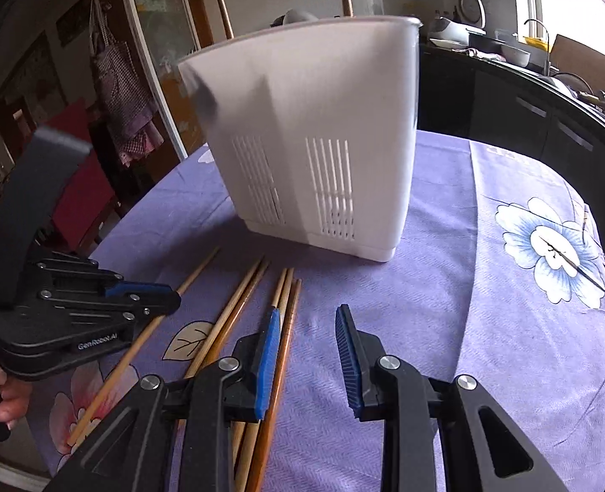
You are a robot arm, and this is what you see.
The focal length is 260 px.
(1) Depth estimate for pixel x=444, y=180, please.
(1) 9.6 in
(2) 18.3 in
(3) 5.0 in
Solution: (1) 9.6 in
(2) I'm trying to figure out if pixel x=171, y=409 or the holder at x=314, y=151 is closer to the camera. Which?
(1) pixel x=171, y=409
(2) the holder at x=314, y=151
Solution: (1) pixel x=171, y=409
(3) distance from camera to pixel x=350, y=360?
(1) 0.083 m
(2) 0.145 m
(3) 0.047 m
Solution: (1) 0.083 m
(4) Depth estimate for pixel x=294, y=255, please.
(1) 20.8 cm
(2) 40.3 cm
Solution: (1) 20.8 cm
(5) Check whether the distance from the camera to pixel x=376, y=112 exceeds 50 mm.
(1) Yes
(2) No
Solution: (1) Yes
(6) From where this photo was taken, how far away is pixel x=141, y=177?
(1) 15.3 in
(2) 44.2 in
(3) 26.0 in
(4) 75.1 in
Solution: (4) 75.1 in
